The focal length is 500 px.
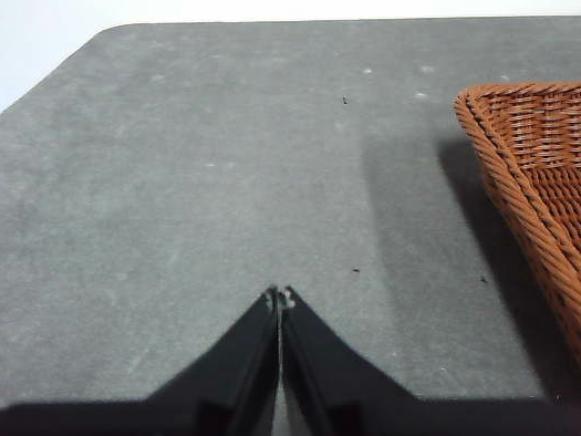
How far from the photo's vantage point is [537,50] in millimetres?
590

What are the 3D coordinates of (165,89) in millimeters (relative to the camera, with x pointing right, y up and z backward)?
(-132, 136, -524)

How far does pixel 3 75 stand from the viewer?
75.2 centimetres

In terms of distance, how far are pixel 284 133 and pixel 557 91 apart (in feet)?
0.690

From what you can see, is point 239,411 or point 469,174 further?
point 469,174

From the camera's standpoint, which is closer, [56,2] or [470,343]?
[470,343]

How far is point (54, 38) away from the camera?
0.720 m

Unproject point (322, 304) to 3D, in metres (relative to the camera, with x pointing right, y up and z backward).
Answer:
(0.018, -0.048, -0.282)

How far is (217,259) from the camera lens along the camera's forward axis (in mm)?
312

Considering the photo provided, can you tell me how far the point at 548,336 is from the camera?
0.862 feet

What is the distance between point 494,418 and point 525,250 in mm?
258

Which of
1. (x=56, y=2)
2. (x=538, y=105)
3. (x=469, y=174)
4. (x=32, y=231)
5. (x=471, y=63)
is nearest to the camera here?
(x=32, y=231)

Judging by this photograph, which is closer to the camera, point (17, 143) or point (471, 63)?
point (17, 143)

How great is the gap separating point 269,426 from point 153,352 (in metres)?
0.159

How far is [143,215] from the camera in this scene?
0.349m

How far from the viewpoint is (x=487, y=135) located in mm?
307

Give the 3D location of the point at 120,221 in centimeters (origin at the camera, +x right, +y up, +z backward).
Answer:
(-11.7, -0.3, -34.4)

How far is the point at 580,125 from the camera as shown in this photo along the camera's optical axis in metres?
0.363

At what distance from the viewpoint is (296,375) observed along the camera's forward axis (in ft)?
0.330

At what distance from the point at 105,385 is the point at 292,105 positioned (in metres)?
0.323

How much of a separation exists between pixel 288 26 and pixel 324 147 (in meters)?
0.347

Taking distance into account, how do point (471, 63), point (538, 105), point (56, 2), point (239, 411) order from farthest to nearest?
point (56, 2), point (471, 63), point (538, 105), point (239, 411)
